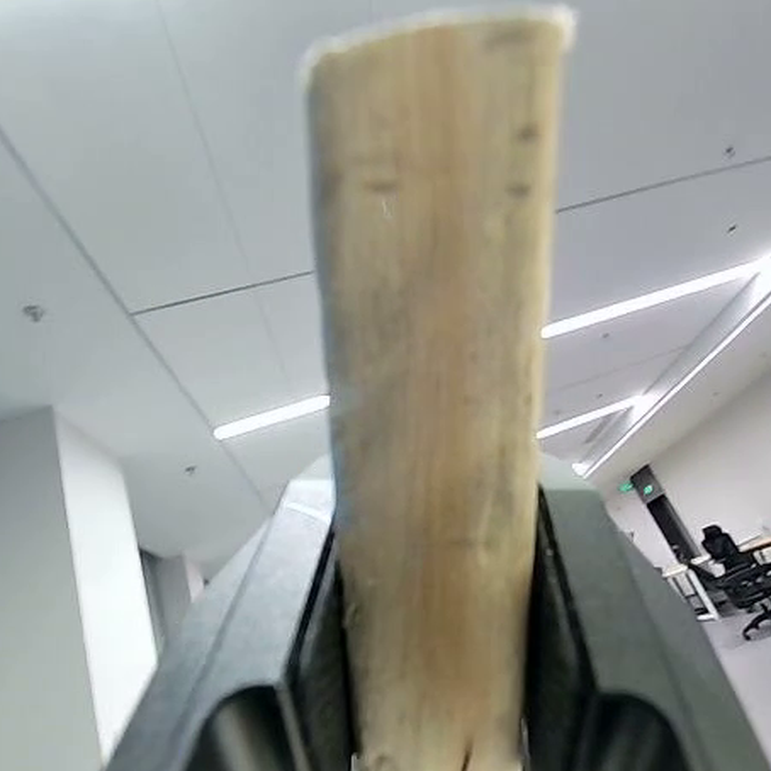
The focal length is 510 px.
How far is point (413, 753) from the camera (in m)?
0.068
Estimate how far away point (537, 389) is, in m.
0.060
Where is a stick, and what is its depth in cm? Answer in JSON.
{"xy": [433, 116], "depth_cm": 5.2}
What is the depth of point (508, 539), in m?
0.061
